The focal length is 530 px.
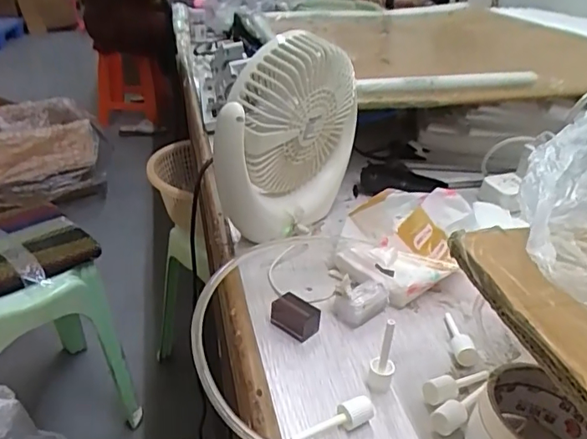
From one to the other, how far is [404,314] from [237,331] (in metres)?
0.161

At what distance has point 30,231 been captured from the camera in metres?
1.047

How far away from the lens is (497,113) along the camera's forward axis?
2.667 feet

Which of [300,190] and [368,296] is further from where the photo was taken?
[300,190]

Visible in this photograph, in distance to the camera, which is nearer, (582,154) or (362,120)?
(582,154)

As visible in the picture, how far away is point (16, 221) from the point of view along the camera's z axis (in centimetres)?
110.4

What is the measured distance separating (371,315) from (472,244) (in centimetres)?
16.1

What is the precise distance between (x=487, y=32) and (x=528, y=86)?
0.474 metres

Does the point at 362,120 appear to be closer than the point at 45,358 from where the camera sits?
Yes

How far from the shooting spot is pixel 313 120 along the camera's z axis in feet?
1.805

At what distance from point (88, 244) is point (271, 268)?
60.7cm

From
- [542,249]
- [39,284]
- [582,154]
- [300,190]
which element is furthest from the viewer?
[39,284]

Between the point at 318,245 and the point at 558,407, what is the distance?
0.267 m

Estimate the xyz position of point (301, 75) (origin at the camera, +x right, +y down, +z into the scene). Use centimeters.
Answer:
(0.8, -14.5, 53.0)

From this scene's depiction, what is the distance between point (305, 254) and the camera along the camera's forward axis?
56.4cm

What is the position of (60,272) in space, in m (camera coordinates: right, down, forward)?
(-0.436, 0.099, 0.988)

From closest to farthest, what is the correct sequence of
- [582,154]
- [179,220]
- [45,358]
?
[582,154] → [179,220] → [45,358]

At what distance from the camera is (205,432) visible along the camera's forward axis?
108.2cm

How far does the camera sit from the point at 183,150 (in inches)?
46.98

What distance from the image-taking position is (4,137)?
1900 millimetres

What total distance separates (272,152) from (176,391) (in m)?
0.932

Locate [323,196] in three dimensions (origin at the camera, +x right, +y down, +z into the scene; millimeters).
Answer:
(35, -27, 630)

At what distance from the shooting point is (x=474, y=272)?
0.327 metres
